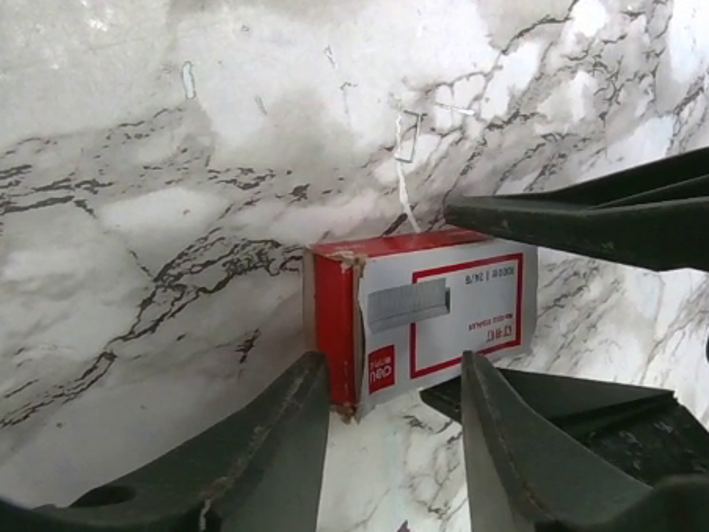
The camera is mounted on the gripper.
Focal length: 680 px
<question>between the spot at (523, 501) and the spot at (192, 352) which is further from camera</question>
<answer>spot at (192, 352)</answer>
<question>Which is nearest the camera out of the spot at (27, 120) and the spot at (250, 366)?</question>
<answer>spot at (27, 120)</answer>
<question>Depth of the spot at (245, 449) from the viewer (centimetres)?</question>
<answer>9.2</answer>
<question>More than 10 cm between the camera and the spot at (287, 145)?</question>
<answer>yes</answer>
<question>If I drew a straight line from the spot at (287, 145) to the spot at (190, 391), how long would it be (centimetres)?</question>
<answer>5.6</answer>
